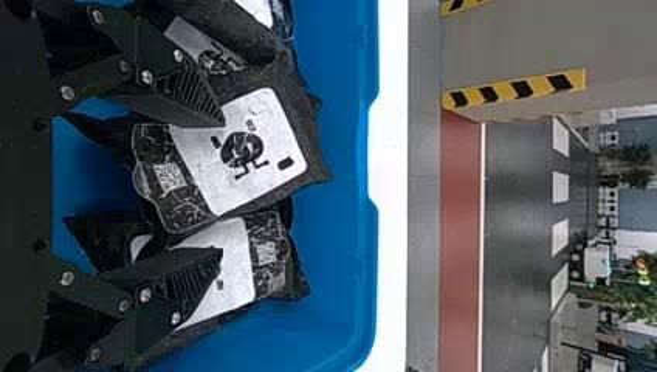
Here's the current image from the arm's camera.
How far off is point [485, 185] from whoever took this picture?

~310.4 centimeters

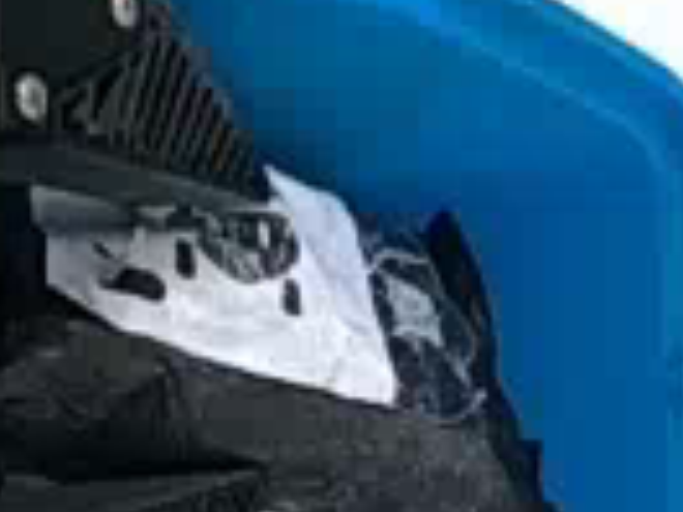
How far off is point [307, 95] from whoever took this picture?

~24.1 centimeters

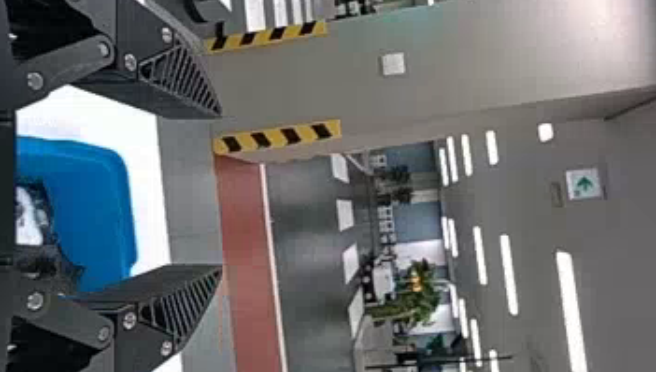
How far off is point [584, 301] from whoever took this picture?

~357.7 centimeters

